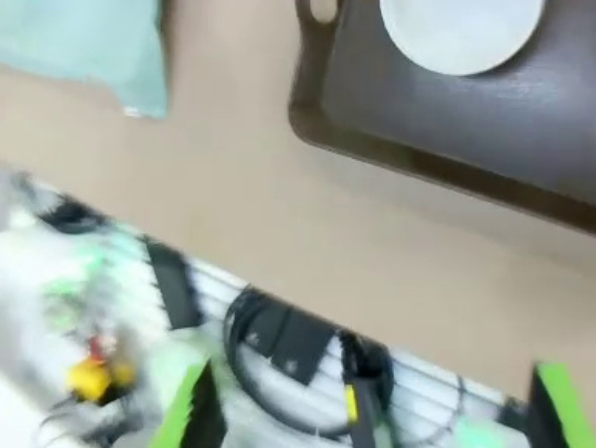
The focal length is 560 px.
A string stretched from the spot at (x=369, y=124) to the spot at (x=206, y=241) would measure 213 millimetres.
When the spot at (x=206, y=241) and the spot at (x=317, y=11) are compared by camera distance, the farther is the spot at (x=206, y=241).
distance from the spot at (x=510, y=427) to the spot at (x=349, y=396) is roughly 191 millimetres
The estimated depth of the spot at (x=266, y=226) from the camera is 523 millimetres.
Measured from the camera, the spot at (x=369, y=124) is 450 millimetres away.
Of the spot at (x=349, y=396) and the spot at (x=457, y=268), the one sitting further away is the spot at (x=349, y=396).
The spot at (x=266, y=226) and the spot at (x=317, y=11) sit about 200 millimetres from each other.
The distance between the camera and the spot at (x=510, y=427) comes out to 577 millimetres.
